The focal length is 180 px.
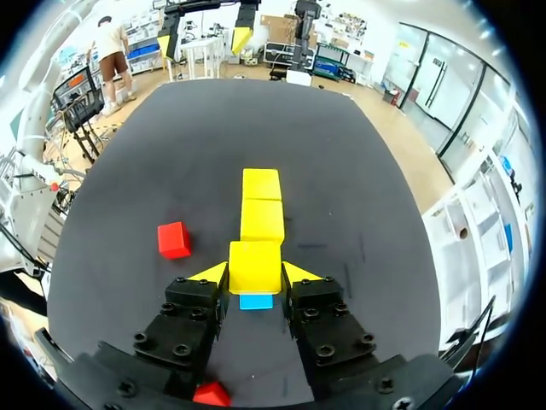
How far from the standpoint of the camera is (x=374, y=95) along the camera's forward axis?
3.023 metres

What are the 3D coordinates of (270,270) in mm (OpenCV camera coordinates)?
(6, 42, 99)

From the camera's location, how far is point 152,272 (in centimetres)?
17.2

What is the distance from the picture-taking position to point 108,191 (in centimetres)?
22.4

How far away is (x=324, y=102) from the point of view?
449 mm

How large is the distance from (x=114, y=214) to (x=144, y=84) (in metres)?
3.569

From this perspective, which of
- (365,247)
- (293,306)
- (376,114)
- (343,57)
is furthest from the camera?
(343,57)

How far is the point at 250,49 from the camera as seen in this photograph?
2733mm

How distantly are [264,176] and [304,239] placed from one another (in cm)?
10.9

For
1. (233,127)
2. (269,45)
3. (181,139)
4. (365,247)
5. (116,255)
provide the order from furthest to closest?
(269,45)
(233,127)
(181,139)
(365,247)
(116,255)

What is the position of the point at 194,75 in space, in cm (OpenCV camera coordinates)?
(-105.6, -196.7, 224.9)

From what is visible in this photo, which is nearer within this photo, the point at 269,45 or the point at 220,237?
the point at 220,237

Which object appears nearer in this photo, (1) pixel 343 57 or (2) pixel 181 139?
(2) pixel 181 139

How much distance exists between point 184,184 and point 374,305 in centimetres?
31.5

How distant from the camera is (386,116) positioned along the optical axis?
2387 millimetres

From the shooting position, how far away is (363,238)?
0.731ft

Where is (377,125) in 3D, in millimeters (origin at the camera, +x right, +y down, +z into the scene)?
(1714, -1084, 2092)

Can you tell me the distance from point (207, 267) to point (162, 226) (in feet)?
0.224

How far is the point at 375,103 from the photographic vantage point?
2.664 meters

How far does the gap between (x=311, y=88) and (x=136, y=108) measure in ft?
1.795

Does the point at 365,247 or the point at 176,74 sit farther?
the point at 176,74

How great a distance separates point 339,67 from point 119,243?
14.669 feet

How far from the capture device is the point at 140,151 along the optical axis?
0.913 ft
